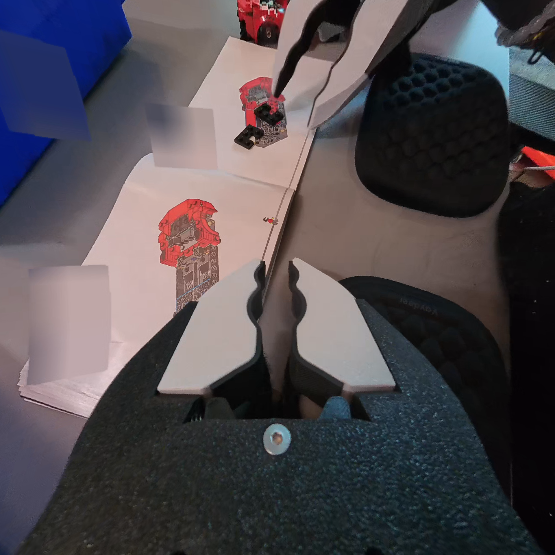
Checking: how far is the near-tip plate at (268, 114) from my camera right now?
about 22.4 cm
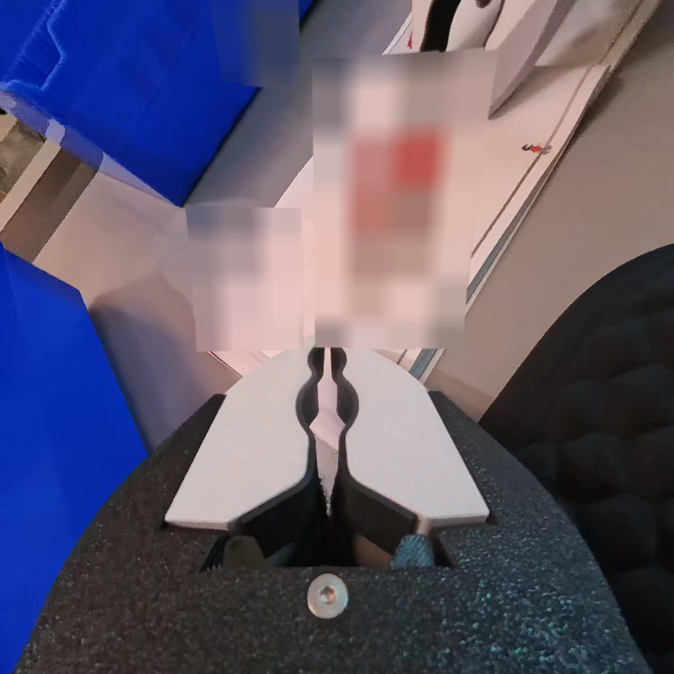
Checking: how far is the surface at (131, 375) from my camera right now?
about 21.3 cm
